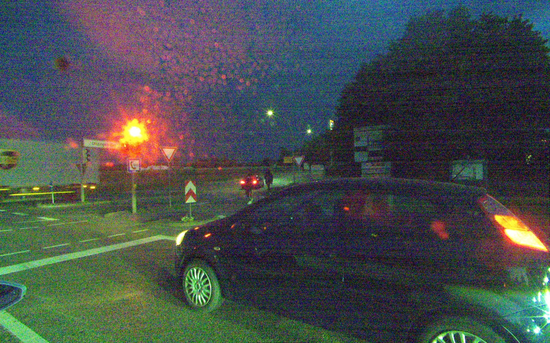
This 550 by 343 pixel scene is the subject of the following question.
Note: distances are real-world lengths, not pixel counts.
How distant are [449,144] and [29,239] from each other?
20.6 metres

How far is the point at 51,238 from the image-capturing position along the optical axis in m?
7.13

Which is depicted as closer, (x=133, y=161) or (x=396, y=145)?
(x=133, y=161)

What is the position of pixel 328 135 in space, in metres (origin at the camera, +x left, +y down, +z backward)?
(-5.30, -3.96, -27.84)

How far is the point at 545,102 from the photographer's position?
15611 mm

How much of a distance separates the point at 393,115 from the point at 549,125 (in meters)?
10.1

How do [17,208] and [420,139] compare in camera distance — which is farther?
[420,139]

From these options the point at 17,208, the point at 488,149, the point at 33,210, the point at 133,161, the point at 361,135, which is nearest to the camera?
the point at 133,161

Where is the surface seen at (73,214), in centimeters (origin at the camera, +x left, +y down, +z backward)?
(879, 157, -1225)

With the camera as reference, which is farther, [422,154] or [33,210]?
[422,154]

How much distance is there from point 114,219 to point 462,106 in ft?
78.8

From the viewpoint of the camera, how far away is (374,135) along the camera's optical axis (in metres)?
24.7

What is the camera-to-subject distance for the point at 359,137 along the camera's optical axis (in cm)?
2533

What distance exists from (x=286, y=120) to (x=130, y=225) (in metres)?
22.4

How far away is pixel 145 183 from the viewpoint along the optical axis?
34.9 m

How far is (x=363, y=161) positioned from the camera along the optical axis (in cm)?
2525

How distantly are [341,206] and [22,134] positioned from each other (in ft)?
75.2

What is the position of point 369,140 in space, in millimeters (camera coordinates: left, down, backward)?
(-8336, -3135, -24956)

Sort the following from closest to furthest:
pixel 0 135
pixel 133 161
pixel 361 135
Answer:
pixel 133 161
pixel 0 135
pixel 361 135

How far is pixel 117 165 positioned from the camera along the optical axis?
11555mm

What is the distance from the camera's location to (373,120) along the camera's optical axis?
25.1 metres

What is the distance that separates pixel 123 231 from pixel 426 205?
818 centimetres

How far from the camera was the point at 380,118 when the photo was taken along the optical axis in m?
25.1
